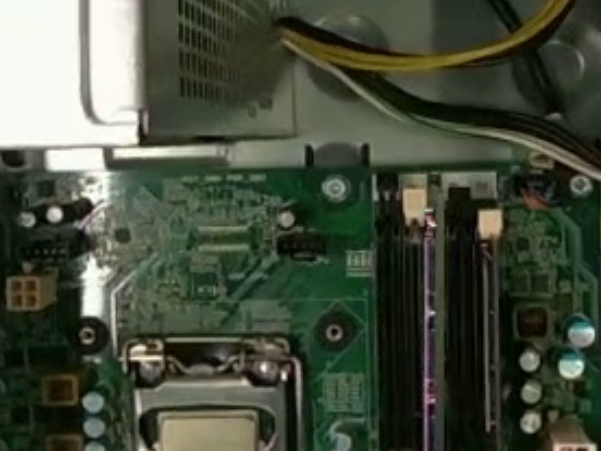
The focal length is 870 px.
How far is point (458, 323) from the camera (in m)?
0.248
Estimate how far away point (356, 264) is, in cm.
25.9
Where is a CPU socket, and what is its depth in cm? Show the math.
Position in the image: (218, 399)
Opposite edges: (137, 448), (292, 442)
Span in the image = √((292 − 137)² + (448 − 442)²) = 155 px
Actual span ≈ 4.6 cm
Depth = focal length × actual span ÷ span in the image = 870 × 4.6 ÷ 155 = 25.8 cm
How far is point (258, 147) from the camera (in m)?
0.266
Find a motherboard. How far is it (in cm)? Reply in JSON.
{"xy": [96, 380], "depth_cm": 26.1}
